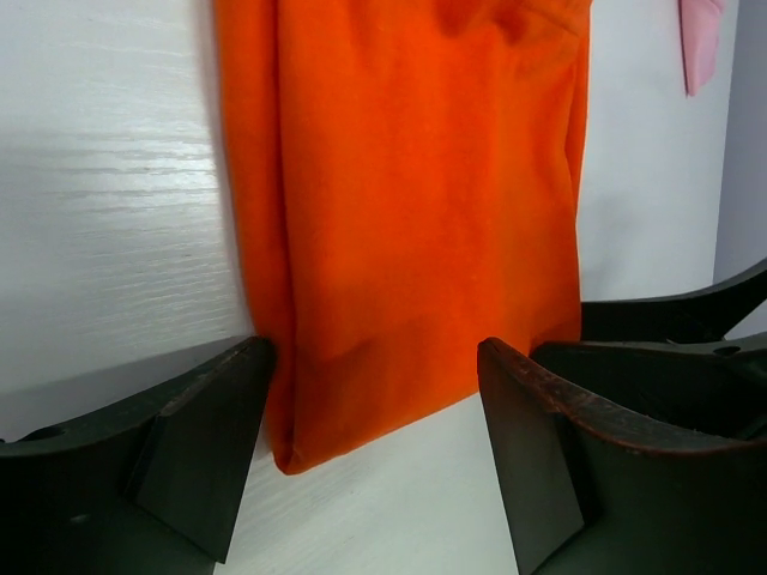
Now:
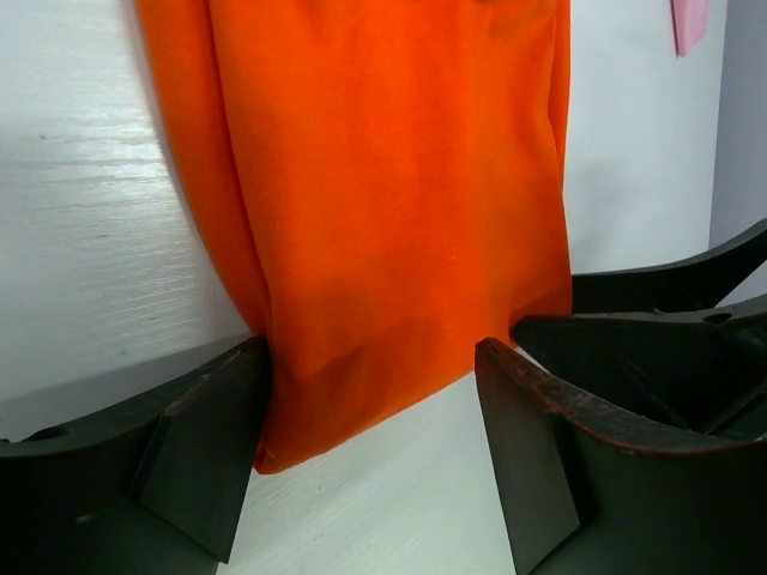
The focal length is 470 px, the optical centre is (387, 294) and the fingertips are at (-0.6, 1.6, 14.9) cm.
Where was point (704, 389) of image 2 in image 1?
[710, 418]
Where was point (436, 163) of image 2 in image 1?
[463, 188]
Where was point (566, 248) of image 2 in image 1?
[577, 276]
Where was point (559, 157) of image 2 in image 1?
[573, 192]
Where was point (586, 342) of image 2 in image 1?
[599, 368]
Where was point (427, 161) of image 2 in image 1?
[455, 185]
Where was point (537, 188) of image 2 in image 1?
[552, 219]
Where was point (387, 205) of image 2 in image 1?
[417, 224]
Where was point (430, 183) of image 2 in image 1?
[457, 207]
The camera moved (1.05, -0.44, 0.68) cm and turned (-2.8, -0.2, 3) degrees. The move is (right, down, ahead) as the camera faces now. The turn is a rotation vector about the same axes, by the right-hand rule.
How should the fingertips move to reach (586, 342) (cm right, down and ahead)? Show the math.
Same point in image 1: (599, 368)
Lens distortion: small
With the camera's turn undone = (599, 368) rotated by (2.8, 0.2, -3) degrees = (603, 334)
Disparity in x = 603 − 586 = 17 px
Pixels from centre = 603 − 387 = 216 px
Depth = (focal length × move right − pixels from centre × move ahead) / disparity = (470 × 1.05 − 216 × 0.68) / 17 = (493.5 − 146.88) / 17 = 346.62 / 17 = 20.4 cm
Right of the camera = (x − centre x) × depth / focal length = (586 − 387) × 20.4 / 470 = 8.6 cm
Down from the camera = (y − centre y) × depth / focal length = (342 − 294) × 20.4 / 470 = 2.1 cm
From the fingertips = (right, down, depth) − fingertips = (8.6, 2.1, 20.4) − (-0.6, 1.6, 14.9) = (9.2, 0.5, 5.5) cm
Would the fingertips close on that exact spot? no
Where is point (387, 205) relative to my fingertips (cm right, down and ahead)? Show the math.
Same point in image 1: (417, 224)
Lens distortion: small
With the camera's turn undone = (417, 224) rotated by (2.8, 0.2, -3) degrees = (415, 199)
Disparity in x = 415 − 387 = 28 px
Pixels from centre = 415 − 387 = 28 px
Depth = (focal length × move right − pixels from centre × move ahead) / disparity = (470 × 1.05 − 28 × 0.68) / 28 = (493.5 − 19.04) / 28 = 474.46 / 28 = 16.9 cm
Right of the camera = (x − centre x) × depth / focal length = (387 − 387) × 16.9 / 470 = 0.0 cm
Down from the camera = (y − centre y) × depth / focal length = (205 − 294) × 16.9 / 470 = -3.2 cm
From the fingertips = (right, down, depth) − fingertips = (0.0, -3.2, 16.9) − (-0.6, 1.6, 14.9) = (0.6, -4.8, 2.0) cm
Would the fingertips close on that exact spot? no
